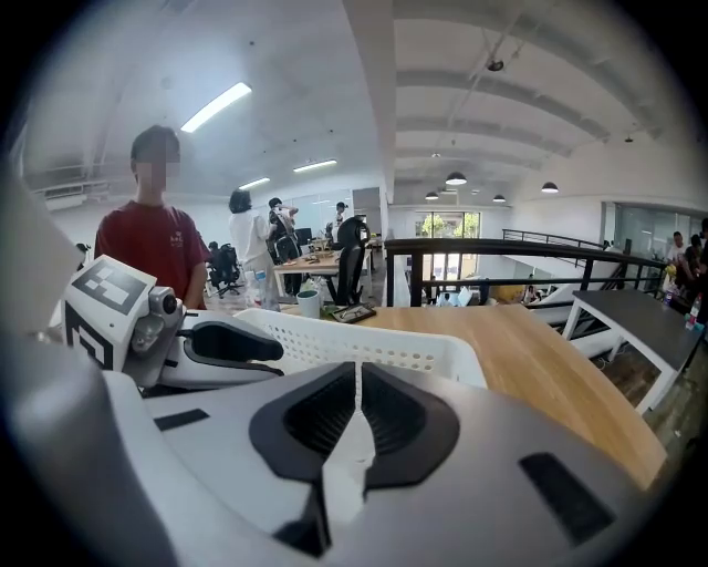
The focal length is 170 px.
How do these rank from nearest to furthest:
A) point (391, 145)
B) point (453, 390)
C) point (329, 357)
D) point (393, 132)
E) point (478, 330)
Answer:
1. point (453, 390)
2. point (329, 357)
3. point (478, 330)
4. point (393, 132)
5. point (391, 145)

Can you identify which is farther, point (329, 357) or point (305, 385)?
point (329, 357)

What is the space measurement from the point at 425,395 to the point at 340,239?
33.09 inches

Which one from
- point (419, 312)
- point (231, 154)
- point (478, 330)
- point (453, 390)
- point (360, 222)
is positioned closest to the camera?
point (453, 390)

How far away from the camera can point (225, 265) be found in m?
3.089

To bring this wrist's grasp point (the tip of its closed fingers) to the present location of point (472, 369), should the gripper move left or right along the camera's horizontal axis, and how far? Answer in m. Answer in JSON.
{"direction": "right", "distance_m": 0.111}

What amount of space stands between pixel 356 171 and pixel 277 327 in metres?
5.365

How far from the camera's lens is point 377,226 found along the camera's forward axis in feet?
17.161

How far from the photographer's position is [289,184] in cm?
477.4

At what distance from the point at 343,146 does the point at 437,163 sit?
291.8 centimetres

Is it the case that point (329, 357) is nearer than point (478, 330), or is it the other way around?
point (329, 357)

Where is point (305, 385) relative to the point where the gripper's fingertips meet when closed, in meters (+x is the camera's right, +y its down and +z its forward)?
(-0.018, -0.002, -0.035)

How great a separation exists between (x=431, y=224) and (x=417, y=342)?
254.96 inches

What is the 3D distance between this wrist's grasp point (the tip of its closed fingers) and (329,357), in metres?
0.144

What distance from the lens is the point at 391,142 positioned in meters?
1.671

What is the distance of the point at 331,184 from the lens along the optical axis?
472.9 centimetres

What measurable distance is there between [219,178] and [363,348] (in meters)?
6.863

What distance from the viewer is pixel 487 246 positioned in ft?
2.375

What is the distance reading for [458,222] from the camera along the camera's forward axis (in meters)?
5.532

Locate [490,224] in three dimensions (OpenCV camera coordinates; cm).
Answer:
(510.6, -214.1, 533.1)

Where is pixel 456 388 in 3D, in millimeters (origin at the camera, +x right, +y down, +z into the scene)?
(47, 52, 65)

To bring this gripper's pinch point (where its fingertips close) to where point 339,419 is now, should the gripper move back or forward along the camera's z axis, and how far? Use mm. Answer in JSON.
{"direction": "back", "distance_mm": 24}

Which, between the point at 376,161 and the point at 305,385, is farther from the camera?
the point at 376,161

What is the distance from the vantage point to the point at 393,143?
5.566 ft

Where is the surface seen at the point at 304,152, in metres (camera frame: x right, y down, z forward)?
(-1.542, -3.669, 4.038)

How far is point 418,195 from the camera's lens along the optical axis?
5359mm

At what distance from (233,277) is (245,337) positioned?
4125 millimetres
